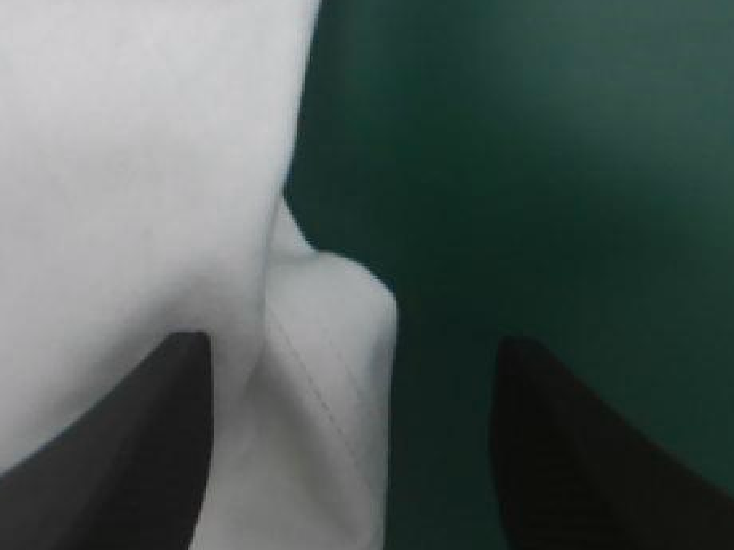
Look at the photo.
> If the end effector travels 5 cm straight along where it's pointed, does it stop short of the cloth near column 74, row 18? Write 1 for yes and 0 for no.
0
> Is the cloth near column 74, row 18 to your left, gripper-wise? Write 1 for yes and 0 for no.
1
